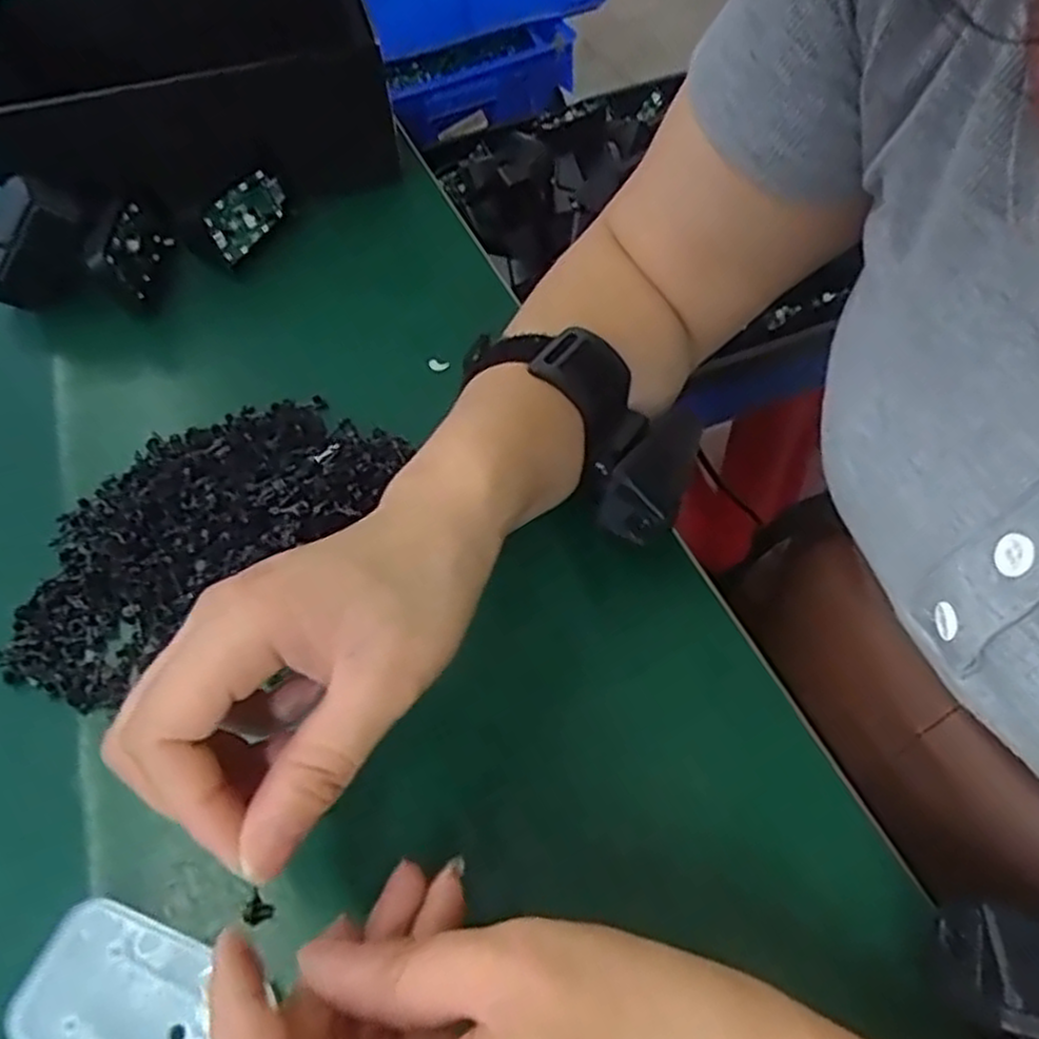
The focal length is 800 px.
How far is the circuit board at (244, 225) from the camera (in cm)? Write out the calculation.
Edge pixels: (278, 179), (213, 245)
Actual span: about 5.6 cm
Span in pixels = sqrt((278 - 213)^2 + (245 - 179)^2) = 93 px
Distance from the camera = focal length * actual span / span in pixels = 800 * 5.6 / 93 = 48.2 cm
